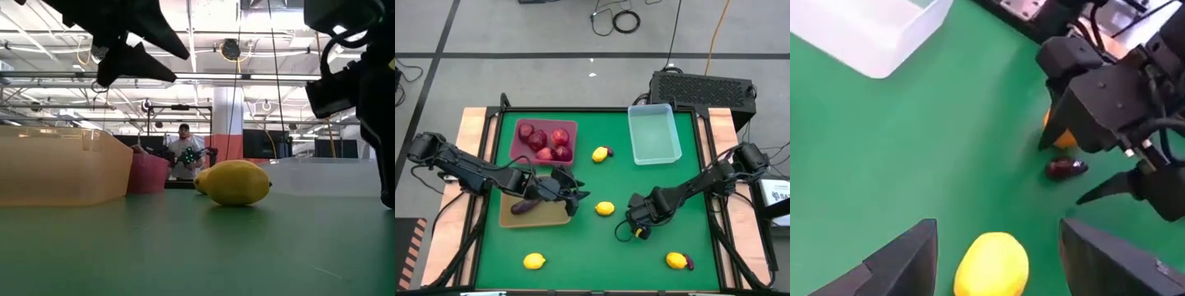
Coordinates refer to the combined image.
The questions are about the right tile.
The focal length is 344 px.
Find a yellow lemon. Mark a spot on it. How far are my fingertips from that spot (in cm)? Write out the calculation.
Where the fingertips would meet: pixel (998, 239), depth ≈ 11.0 cm
Yellow lemon: pixel (993, 274), depth ≈ 23.4 cm
Forward = object depth − fingertip depth = 23.4 − 11.0 = 12.4 cm
Right of the fingertips ≈ 0.8 cm
Down from the fingertips ≈ 4.6 cm
Straight-line distance = √(forward² + right² + down²) = √(12.4² + 0.8² + 4.6²) = 13.2 cm
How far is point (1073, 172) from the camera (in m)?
0.369
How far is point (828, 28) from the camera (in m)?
0.329
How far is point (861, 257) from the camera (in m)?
0.251
